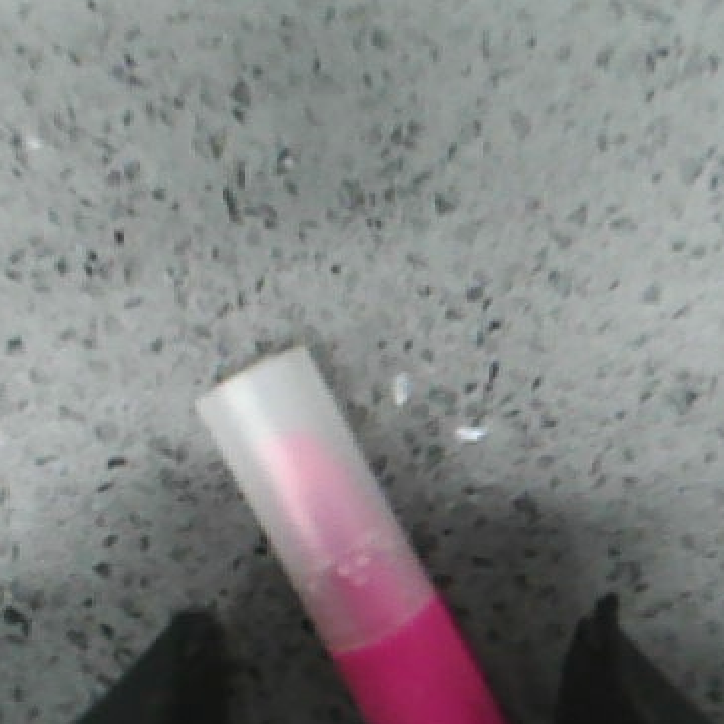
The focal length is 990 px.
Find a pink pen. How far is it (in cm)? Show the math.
Position in the image: (287, 446)
Endpoints: (347, 685), (457, 626)
Span in the image = sqrt((457 - 347)^2 + (685 - 626)^2) = 125 px
Actual span ≈ 1.5 cm
Distance = focal length * actual span / span in the image = 990 * 1.5 / 125 = 11.9 cm
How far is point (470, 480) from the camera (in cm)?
13.3
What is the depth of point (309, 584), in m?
0.121
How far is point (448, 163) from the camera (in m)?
0.132
